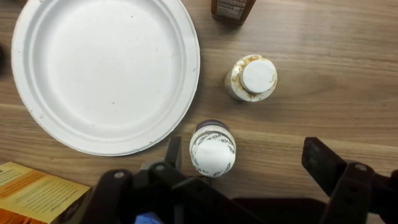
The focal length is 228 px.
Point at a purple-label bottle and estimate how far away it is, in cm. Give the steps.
Pixel: (213, 153)
Edges: (189, 148), (236, 148)
Apparent span = 236 - 189 = 47 px
Real span ≈ 4.1 cm
Distance = focal length × real span / apparent span = 228 × 4.1 / 47 = 19.9 cm
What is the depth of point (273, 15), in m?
0.269
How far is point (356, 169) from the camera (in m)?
0.113
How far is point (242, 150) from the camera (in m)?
0.284
